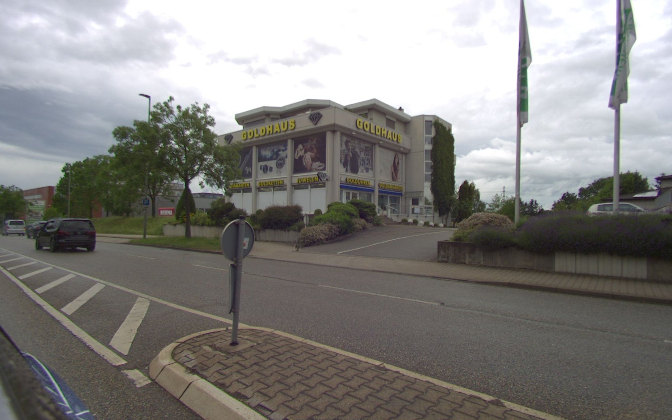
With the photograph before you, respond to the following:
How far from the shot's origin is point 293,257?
48.3 ft

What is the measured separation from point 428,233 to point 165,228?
28.7 meters

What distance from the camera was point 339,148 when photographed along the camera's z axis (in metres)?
29.8

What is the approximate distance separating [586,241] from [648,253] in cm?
125

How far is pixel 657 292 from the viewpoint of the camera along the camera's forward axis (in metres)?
7.22

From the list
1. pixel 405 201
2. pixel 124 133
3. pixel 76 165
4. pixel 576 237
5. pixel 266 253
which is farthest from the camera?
pixel 76 165

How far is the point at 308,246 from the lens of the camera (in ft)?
62.2

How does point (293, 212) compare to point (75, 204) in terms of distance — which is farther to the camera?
point (75, 204)

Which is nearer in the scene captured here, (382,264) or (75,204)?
(382,264)

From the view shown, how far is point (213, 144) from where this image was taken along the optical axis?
63.9 ft

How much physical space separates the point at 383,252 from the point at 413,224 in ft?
50.7

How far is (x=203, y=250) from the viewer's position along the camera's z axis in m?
17.9

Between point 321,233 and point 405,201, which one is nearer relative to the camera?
point 321,233

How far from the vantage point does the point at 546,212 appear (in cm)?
1093

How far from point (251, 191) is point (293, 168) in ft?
20.0

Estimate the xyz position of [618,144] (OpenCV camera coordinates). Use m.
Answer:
(8.16, -1.76, 9.88)

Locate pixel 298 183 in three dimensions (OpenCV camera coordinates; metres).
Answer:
(-3.00, -2.29, 32.06)

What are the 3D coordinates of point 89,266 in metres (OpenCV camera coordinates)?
(-7.92, 1.86, 11.49)

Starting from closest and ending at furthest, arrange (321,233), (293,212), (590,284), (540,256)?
(590,284) → (540,256) → (321,233) → (293,212)

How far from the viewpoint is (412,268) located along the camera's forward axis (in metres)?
11.1

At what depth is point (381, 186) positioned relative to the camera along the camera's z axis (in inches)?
1382

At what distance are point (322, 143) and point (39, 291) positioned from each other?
81.7ft

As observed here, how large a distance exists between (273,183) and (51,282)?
26.4 meters
